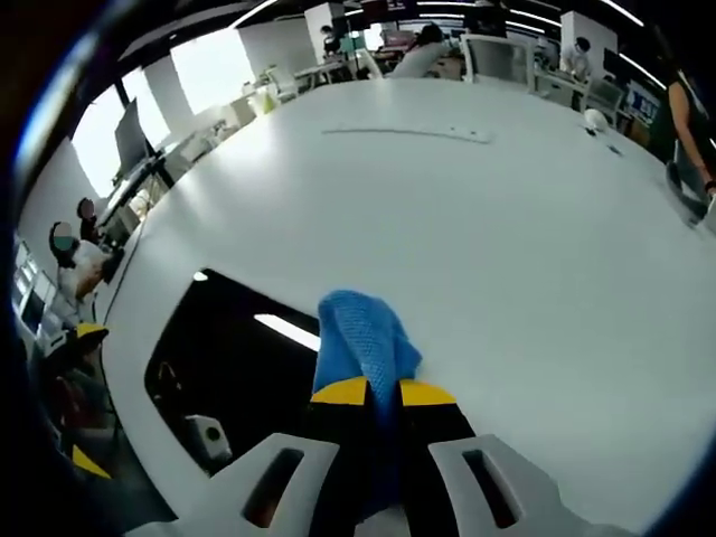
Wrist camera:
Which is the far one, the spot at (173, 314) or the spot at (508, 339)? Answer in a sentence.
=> Depth comparison of the spot at (173, 314) and the spot at (508, 339): the farther is the spot at (173, 314).
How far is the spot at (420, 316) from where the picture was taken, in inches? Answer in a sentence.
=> Looking through the camera, the spot at (420, 316) is about 6.1 inches away.
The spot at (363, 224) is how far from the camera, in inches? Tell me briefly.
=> The depth of the spot at (363, 224) is 8.4 inches.
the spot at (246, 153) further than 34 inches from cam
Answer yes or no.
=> no
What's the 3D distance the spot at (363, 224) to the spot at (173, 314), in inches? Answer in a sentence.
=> From the spot at (363, 224) to the spot at (173, 314) it is 8.9 inches.
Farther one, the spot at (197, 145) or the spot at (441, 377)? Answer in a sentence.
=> Of the pair the spot at (197, 145) and the spot at (441, 377), the one farther out is the spot at (197, 145).
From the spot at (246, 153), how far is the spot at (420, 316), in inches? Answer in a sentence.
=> The actual distance between the spot at (246, 153) and the spot at (420, 316) is close to 19.1 inches.
